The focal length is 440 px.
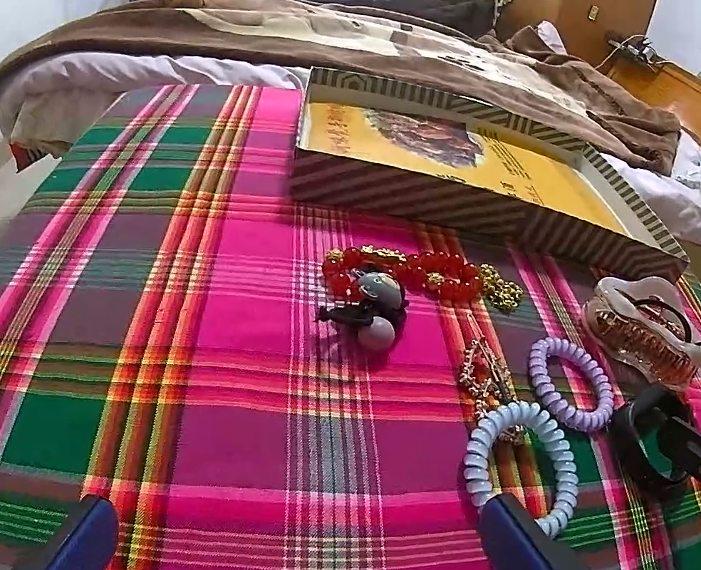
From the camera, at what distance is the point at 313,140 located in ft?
1.115

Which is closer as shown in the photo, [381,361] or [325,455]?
[325,455]

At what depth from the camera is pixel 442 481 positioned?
145mm

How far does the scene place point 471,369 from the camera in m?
0.184

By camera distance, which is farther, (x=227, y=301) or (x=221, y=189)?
(x=221, y=189)

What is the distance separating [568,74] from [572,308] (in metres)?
1.743

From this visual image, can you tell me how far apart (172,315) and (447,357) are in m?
0.123

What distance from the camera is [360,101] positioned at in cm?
43.2

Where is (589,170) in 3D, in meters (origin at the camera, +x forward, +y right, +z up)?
(0.445, 0.277, 0.144)

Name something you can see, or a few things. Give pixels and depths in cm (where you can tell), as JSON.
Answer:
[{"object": "small figure hair tie", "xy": [372, 306]}, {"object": "plaid tablecloth", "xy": [236, 442], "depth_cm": 14.0}, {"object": "red bead bracelet", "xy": [407, 267]}, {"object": "light blue coil band", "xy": [521, 467]}, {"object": "purple coil band", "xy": [571, 381]}]

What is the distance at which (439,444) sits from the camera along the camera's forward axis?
0.515ft

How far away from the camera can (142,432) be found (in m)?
0.135

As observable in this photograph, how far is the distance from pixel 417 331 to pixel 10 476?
0.180 m

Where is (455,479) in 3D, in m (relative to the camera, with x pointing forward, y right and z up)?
(0.147, 0.040, -0.070)

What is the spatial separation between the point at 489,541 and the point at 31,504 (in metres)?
0.144

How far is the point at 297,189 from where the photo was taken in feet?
0.848

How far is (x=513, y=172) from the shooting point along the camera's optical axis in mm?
376
